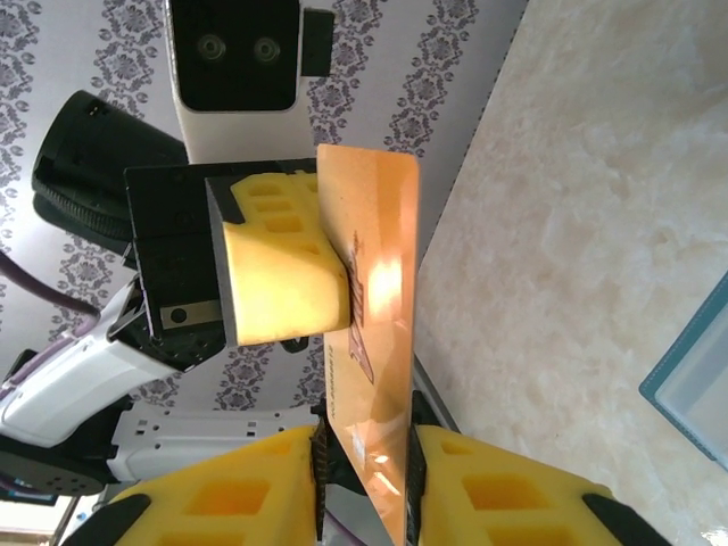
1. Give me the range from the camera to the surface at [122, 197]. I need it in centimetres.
I'd say 21.5 cm.
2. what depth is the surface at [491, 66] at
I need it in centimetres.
Roughly 68.0 cm.
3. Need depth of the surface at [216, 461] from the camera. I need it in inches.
That's 2.9 in.
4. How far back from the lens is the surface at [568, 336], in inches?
The camera is 14.9 in from the surface at [568, 336].
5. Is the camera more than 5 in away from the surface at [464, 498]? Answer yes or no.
no
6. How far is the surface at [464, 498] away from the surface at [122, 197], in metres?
That's roughly 0.213 m.
